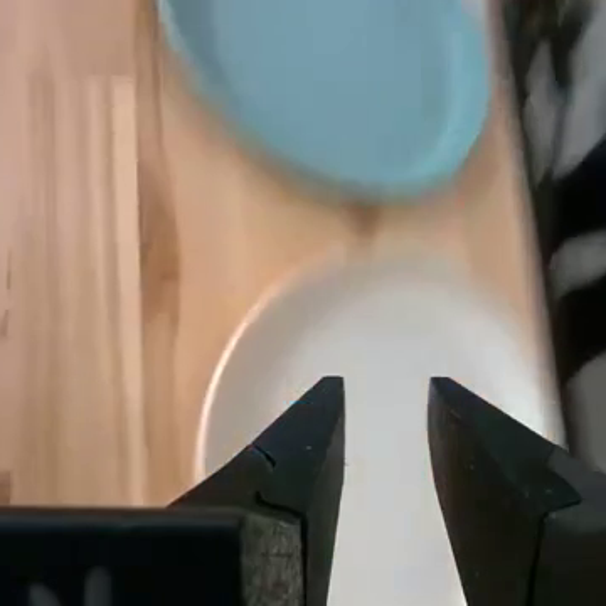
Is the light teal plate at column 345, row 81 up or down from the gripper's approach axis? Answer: up
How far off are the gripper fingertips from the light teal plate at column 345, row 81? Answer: 23.4 cm
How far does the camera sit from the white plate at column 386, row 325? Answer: 28.2 cm
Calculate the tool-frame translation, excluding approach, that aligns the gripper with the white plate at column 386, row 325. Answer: 1.1 cm to the right, 5.0 cm down
